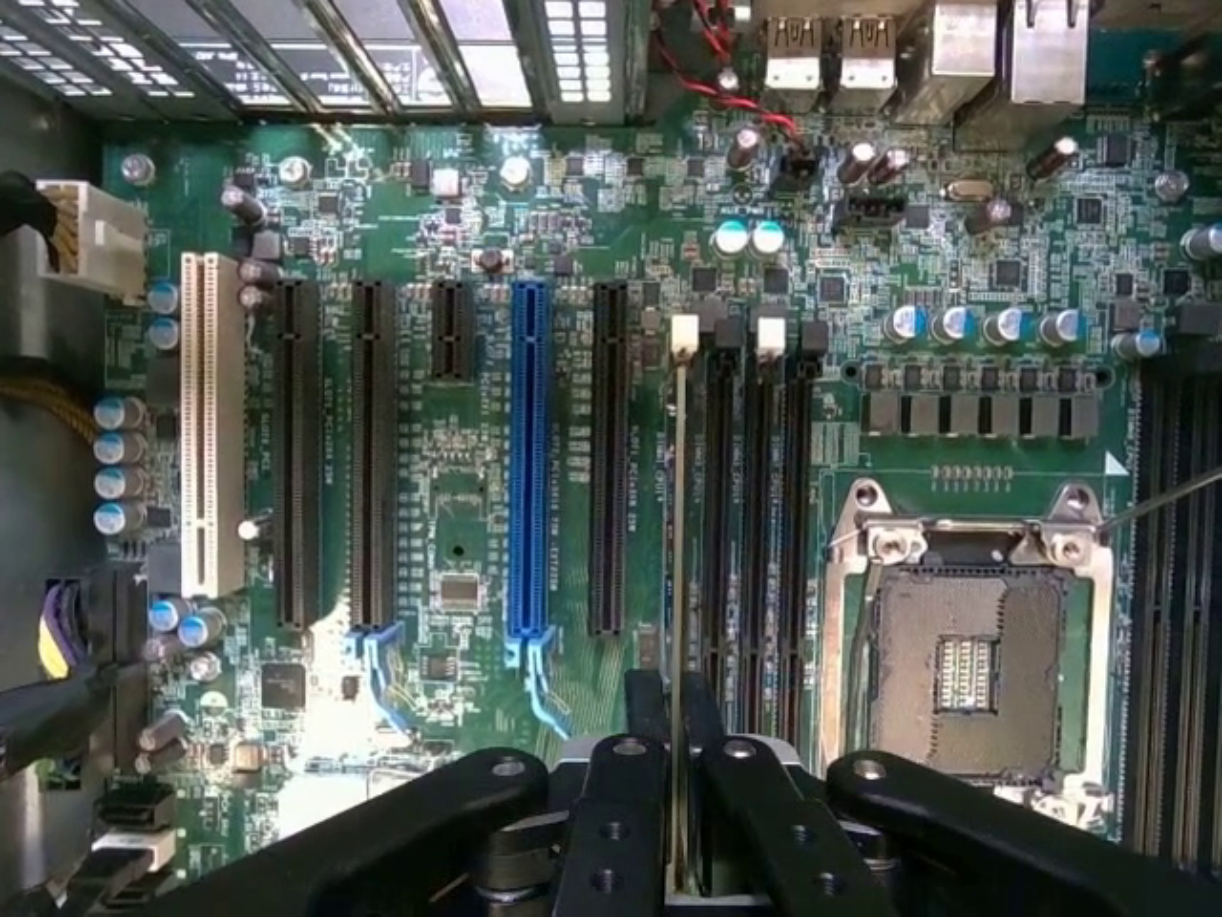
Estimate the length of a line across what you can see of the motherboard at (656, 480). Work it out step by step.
Actual size: about 26.9 cm
Edge pixels: (106, 503), (1137, 461)
Apparent size = sqrt((1137 - 106)^2 + (503 - 461)^2) = 1032 px
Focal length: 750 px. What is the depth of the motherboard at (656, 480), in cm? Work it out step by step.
Depth = focal length * actual size / apparent size = 750 * 26.9 / 1032 = 19.5 cm
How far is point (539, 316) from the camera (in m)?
0.187
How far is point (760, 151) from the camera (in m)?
0.194
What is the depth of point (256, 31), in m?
0.156
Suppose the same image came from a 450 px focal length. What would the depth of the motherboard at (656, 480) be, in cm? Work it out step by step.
Depth = focal length * actual size / apparent size = 450 * 26.9 / 1032 = 11.7 cm
